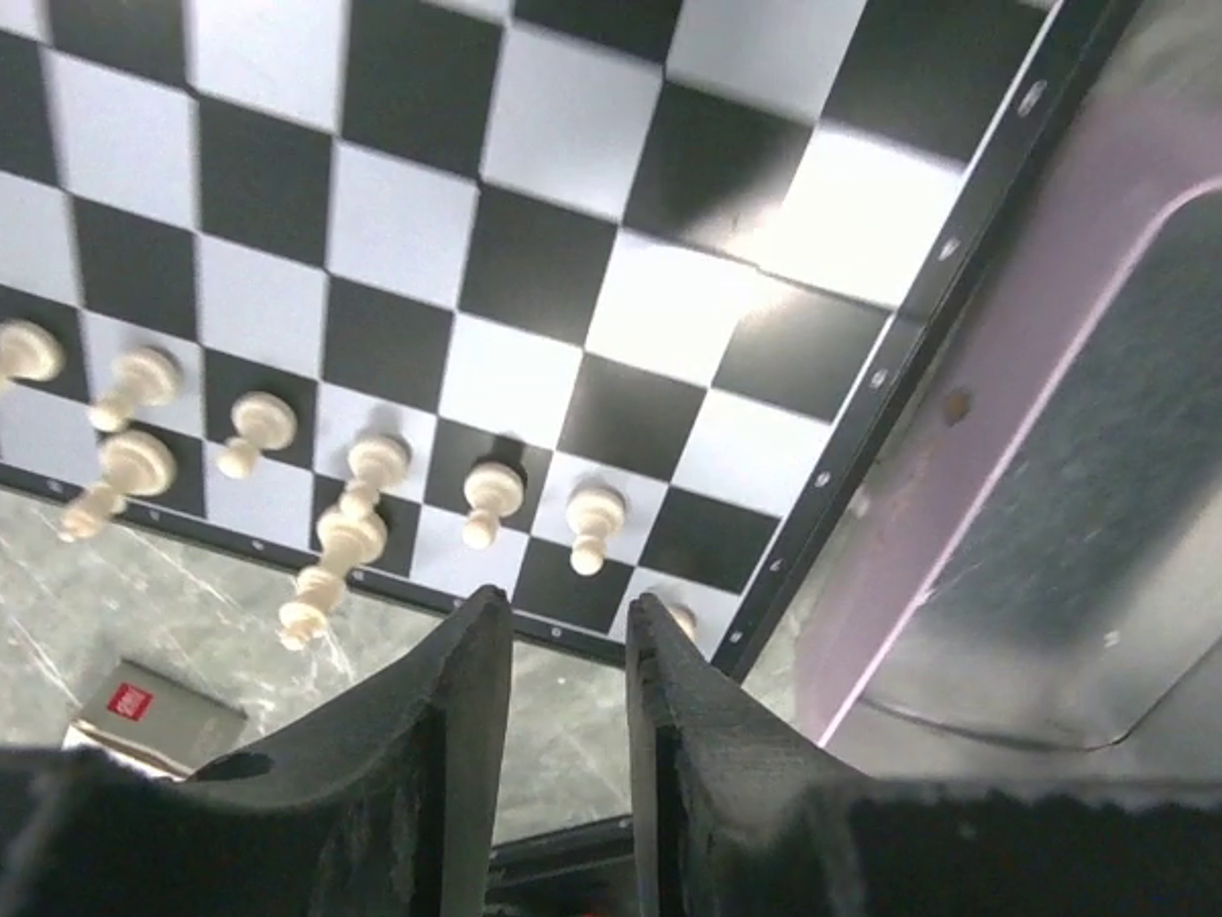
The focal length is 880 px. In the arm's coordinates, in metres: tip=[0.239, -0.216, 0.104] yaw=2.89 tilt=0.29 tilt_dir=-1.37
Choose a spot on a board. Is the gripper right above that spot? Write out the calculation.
Board: pixel (538, 123)
Spot straight below the gripper: (624, 375)
Offset right in the picture ~ -0.018 m
Offset up in the picture ~ 0.058 m
Picture right, in the arm's axes = (cos(yaw), sin(yaw)) = (cos(2.89), sin(2.89)) = (-0.969, 0.249)
Picture up, in the arm's axes = (-sin(yaw), cos(yaw)) = (-0.249, -0.969)
Move = offset right * picture right + offset up * picture up = -0.018 * (-0.969, 0.249) + 0.058 * (-0.249, -0.969) = (0.003, -0.061) m
Target = tip + move = (0.239, -0.216) + (0.003, -0.061) = (0.242, -0.277) m
Length of the move = sqrt(0.003**2 + (-0.061)**2) = 0.061 m
Lined up (within 0.02 m)? 0.061 >= 0.02, so no
